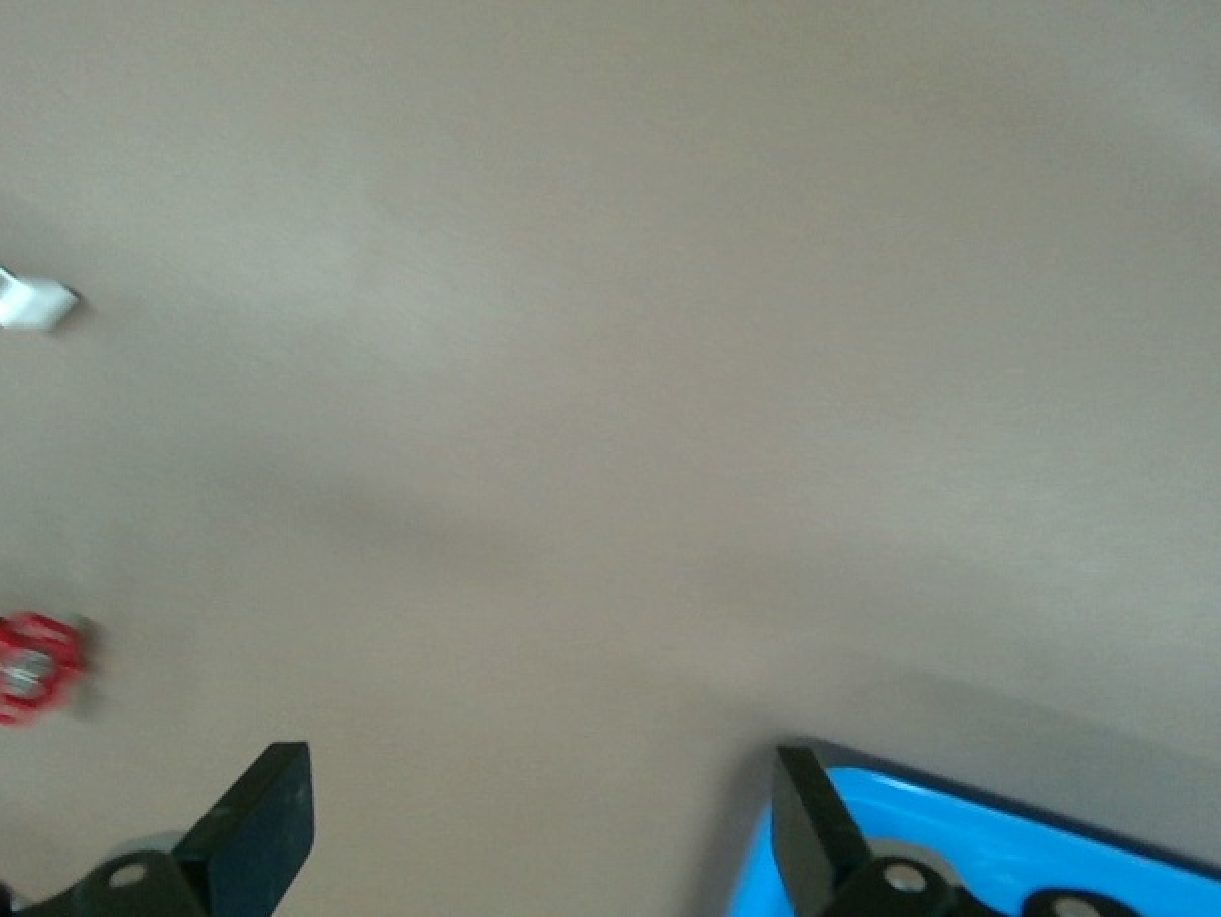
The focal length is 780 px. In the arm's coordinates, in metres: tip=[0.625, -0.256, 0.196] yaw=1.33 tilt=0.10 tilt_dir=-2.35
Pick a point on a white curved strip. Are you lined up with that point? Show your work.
White curved strip: pixel (17, 303)
Going straight down, the gripper lands at: (605, 609)
Error right in the image ≈ -0.268 m
Error up in the image ≈ 0.146 m
Image right, in the arm's axes = (cos(yaw), sin(yaw)) = (cos(1.33), sin(1.33)) = (0.238, 0.971)
Image up, in the arm's axes = (-sin(yaw), cos(yaw)) = (-0.971, 0.238)
Move = error right × image right + error up × image up = -0.268 × (0.238, 0.971) + 0.146 × (-0.971, 0.238) = (-0.206, -0.225) m
Goal = tip + move = (0.625, -0.256) + (-0.206, -0.225) = (0.419, -0.481) m
Length of the move = √((-0.206)² + (-0.225)²) = 0.305 m
Lined up (within 0.02 m)? 0.305 ≥ 0.02, so no
